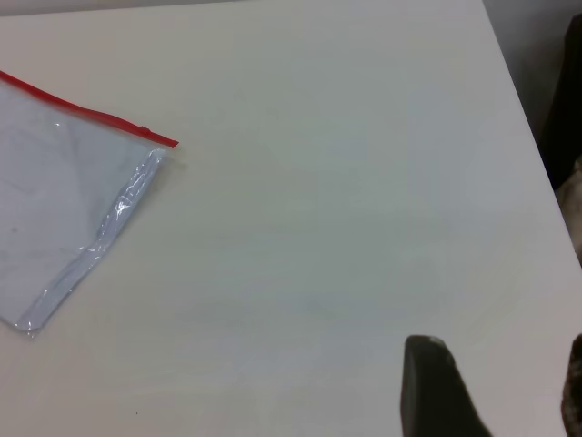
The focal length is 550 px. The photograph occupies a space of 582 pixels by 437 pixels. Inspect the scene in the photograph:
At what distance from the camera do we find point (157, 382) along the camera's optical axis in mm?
476

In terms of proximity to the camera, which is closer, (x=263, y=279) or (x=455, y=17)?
(x=263, y=279)

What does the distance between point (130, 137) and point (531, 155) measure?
43.6 centimetres

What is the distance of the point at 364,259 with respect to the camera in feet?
1.738

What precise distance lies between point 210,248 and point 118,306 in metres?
0.101

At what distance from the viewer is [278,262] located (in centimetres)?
53.2

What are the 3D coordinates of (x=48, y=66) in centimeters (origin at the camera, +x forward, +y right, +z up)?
(69.6, -29.6, 19.6)

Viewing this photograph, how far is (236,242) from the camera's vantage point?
546 millimetres

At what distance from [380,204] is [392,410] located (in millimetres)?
203

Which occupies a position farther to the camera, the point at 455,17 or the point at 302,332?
the point at 455,17

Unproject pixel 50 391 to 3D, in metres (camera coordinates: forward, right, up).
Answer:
(0.476, -0.201, -0.144)

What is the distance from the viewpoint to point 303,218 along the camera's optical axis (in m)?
0.558

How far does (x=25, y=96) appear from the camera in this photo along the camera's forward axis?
0.664m

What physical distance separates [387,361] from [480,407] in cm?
8.1

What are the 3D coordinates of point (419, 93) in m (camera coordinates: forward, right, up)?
(0.644, 0.155, 0.151)

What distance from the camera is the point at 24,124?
0.639 meters

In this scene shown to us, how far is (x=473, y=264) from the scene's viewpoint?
52.3 centimetres

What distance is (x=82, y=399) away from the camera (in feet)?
1.546

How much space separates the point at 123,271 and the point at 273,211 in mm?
158

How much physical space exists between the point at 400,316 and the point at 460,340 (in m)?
0.054
